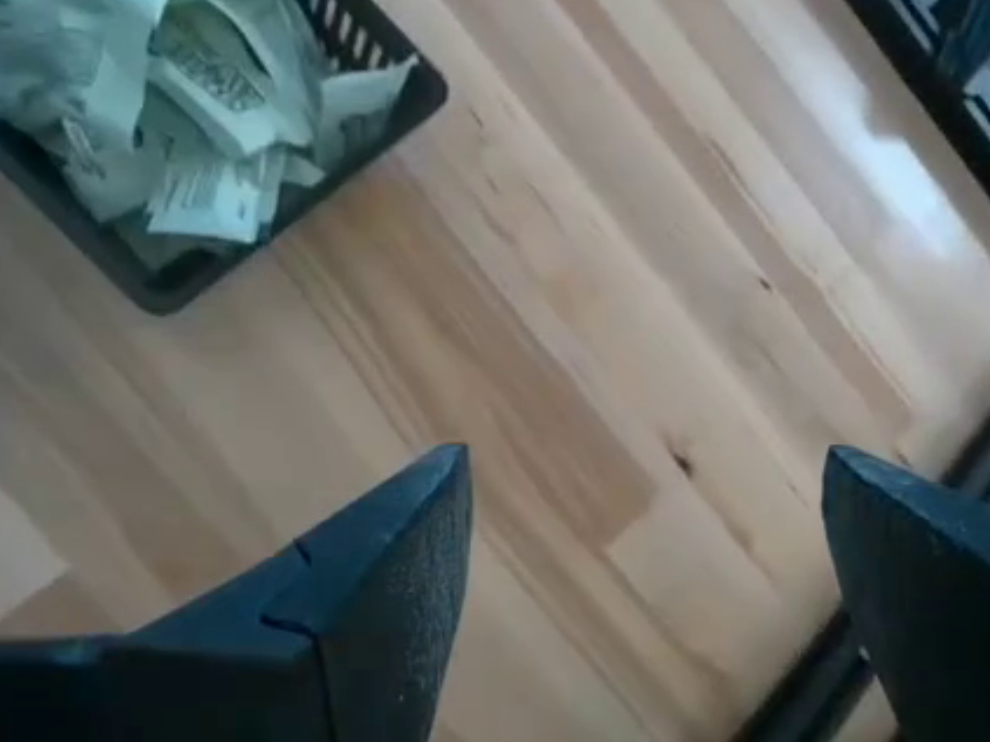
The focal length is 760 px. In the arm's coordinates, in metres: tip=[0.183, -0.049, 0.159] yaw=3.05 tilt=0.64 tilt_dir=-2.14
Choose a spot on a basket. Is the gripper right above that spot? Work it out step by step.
Basket: at (153, 272)
Spot straight below the gripper: (462, 486)
Error right in the picture ≈ -0.097 m
Error up in the picture ≈ 0.057 m
Picture right, in the arm's axes = (cos(yaw), sin(yaw)) = (cos(3.05), sin(3.05)) = (-0.996, 0.091)
Picture up, in the arm's axes = (-sin(yaw), cos(yaw)) = (-0.091, -0.996)
Move = error right * picture right + error up * picture up = -0.097 * (-0.996, 0.091) + 0.057 * (-0.091, -0.996) = (0.091, -0.066) m
Goal = tip + move = (0.183, -0.049) + (0.091, -0.066) = (0.274, -0.115) m
Length of the move = sqrt(0.091^2 + (-0.066)^2) = 0.112 m
Lined up (within 0.02 m)? 0.112 >= 0.02, so no
